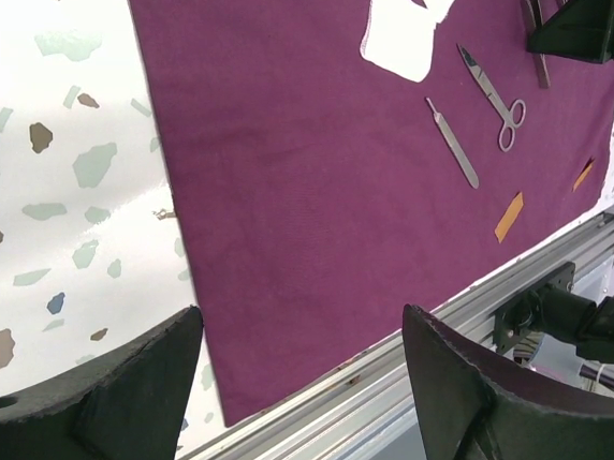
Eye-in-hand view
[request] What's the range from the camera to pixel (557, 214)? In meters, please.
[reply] The depth is 0.526 meters.
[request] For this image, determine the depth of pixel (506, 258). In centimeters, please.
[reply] 47.2 centimeters from the camera.
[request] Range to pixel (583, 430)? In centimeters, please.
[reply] 4.7 centimeters or so.
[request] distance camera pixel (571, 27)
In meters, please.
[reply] I'd say 0.345 meters.
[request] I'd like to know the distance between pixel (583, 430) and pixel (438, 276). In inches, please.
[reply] Around 14.2 inches.
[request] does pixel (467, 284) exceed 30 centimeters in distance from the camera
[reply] yep
